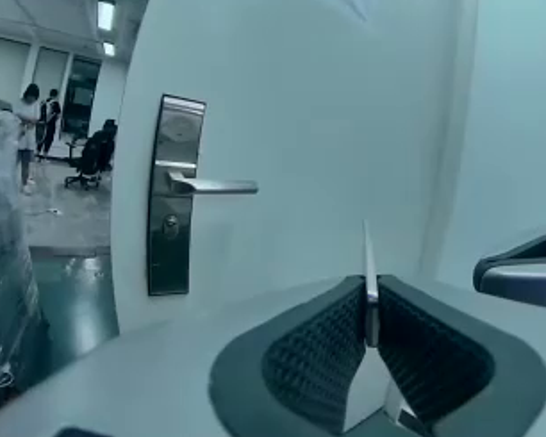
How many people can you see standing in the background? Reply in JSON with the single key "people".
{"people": 2}
What's the camera's distance to the metal lock plate at pixel x=172, y=202?
0.472 m
Give me the depth of point x=334, y=72.
0.521 m
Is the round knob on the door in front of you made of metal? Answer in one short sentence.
The door has a metal lever handle, not a round knob.
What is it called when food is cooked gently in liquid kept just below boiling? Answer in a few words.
Simmering
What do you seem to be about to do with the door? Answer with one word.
Open
Between point x=388, y=20 and the metal lock plate at pixel x=172, y=202, how far is it?
0.654 m
